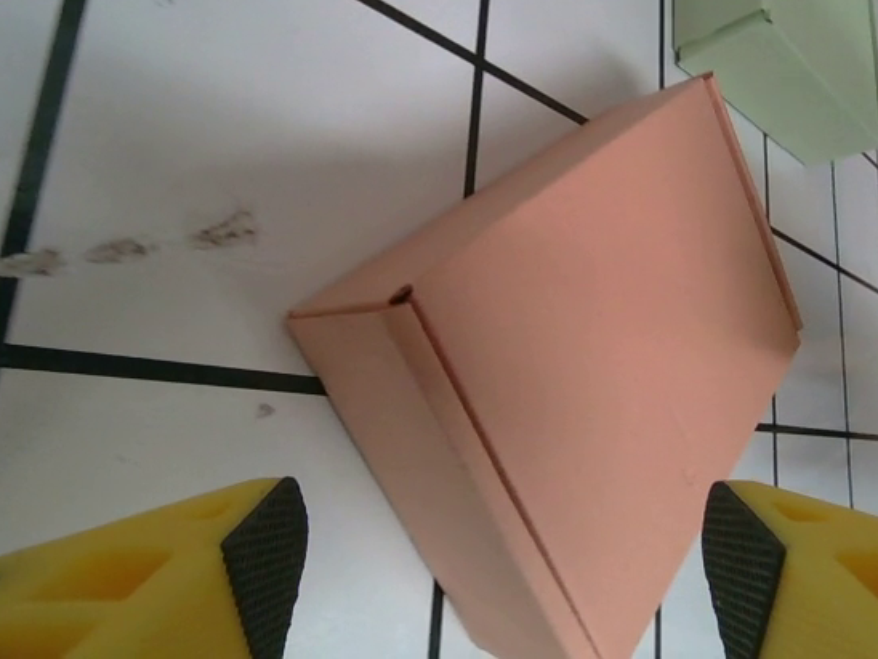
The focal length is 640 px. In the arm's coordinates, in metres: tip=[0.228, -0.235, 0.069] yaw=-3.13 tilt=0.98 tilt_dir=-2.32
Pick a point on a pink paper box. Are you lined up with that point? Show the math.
Pink paper box: at (579, 419)
Where the gripper would land if it went straight down: (297, 472)
Gap right in the image ~ 0.044 m
Gap up in the image ~ 0.010 m
Image right, in the arm's axes = (cos(yaw), sin(yaw)) = (cos(-3.13), sin(-3.13)) = (-1.000, -0.012)
Image up, in the arm's axes = (-sin(yaw), cos(yaw)) = (0.012, -1.000)
Move = gap right * image right + gap up * image up = 0.044 * (-1.000, -0.012) + 0.010 * (0.012, -1.000) = (-0.044, -0.011) m
Target = tip + move = (0.228, -0.235) + (-0.044, -0.011) = (0.184, -0.246) m
Length of the move = sqrt((-0.044)**2 + (-0.011)**2) = 0.045 m
Lined up (within 0.02 m)? 0.045 >= 0.02, so no
